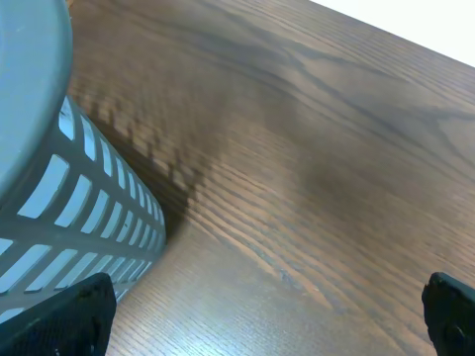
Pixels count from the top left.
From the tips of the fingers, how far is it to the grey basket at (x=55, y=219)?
roughly 10.7 centimetres
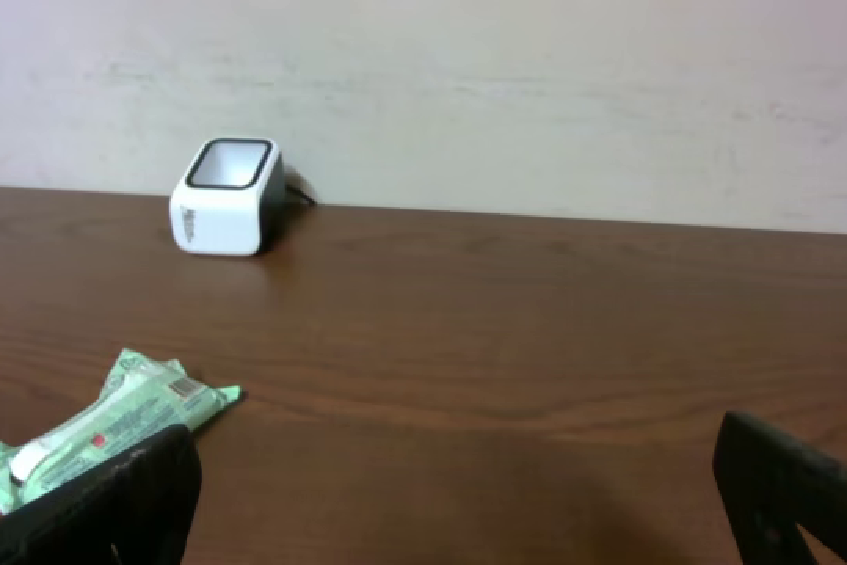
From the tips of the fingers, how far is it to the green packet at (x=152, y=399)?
roughly 26.3 centimetres
